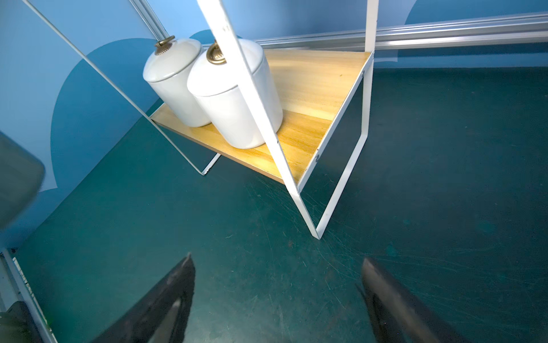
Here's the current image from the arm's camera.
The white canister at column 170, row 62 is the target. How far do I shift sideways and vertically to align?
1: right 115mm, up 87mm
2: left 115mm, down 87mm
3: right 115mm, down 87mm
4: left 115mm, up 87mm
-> 4
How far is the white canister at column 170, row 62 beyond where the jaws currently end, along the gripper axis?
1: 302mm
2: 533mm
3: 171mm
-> 3
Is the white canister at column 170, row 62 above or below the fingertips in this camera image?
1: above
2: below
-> 1
